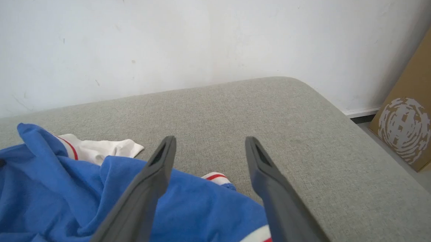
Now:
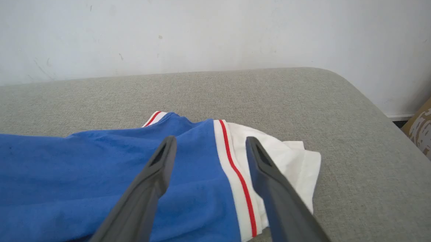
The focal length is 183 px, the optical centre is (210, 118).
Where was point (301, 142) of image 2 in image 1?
hidden
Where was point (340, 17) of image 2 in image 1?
[296, 29]
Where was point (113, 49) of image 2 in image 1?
[89, 77]
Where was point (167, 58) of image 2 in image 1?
[142, 80]
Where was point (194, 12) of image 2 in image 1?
[163, 36]
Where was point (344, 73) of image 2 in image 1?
[309, 77]
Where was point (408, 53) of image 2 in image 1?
[363, 54]
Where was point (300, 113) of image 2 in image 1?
[262, 120]
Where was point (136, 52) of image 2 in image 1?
[111, 77]
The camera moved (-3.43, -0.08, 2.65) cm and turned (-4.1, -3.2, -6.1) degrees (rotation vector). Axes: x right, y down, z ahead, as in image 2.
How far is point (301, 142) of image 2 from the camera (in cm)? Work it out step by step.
Match in image 1: hidden, so can't triangulate
Estimated depth ~ 24.0 cm
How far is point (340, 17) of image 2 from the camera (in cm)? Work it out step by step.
Match in image 1: (296, 29)
Lens distortion: too large to triangulate
Estimated depth ~ 44.2 cm
